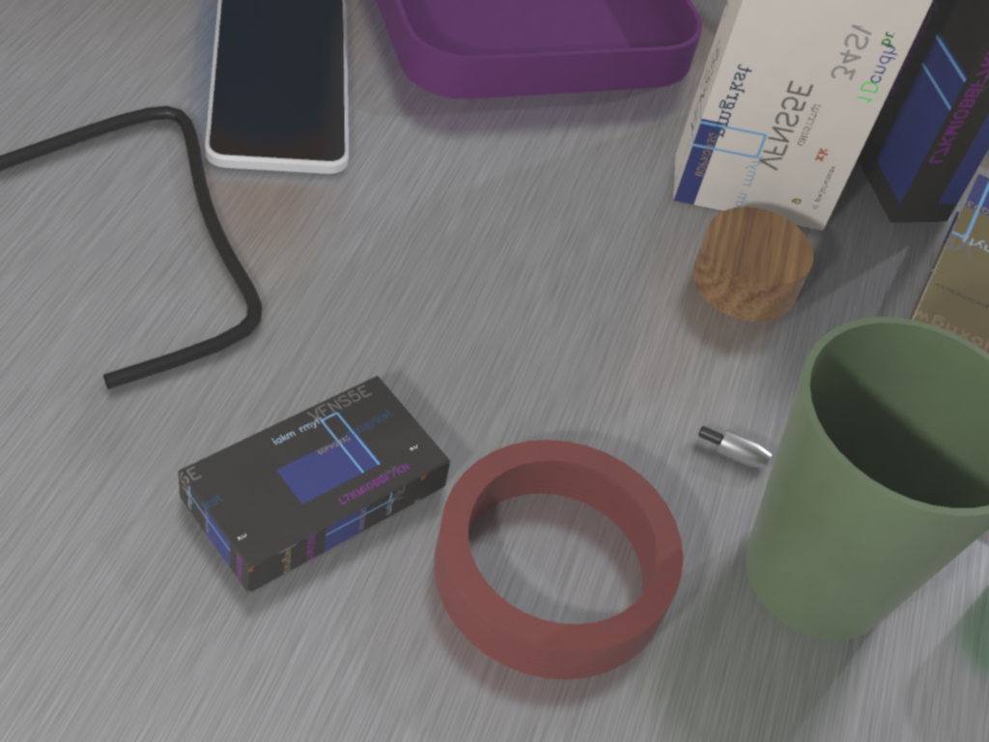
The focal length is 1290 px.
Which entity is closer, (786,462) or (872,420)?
(786,462)

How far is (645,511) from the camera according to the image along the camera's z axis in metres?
0.528

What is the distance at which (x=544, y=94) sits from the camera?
0.733 m

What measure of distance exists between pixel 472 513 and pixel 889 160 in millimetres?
334

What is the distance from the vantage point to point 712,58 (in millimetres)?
652

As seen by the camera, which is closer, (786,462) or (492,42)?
(786,462)

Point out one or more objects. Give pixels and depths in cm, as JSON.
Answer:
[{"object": "cylinder", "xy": [752, 264], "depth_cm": 62.9}]

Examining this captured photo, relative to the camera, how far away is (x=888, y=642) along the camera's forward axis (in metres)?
0.534

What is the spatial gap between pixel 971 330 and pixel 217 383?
1.161 feet

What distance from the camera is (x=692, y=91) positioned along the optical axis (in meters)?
0.757

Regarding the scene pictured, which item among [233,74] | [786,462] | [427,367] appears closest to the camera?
[786,462]

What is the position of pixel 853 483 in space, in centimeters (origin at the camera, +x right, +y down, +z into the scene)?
(12.3, 3.9, 44.5)

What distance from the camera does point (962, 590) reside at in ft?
1.824

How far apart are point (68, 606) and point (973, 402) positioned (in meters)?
0.353

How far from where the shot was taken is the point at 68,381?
555 mm

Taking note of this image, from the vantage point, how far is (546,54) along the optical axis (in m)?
0.713

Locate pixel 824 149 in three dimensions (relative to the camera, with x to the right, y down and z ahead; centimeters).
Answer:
(16.6, -11.2, 65.3)

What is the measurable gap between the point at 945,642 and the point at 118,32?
524 mm
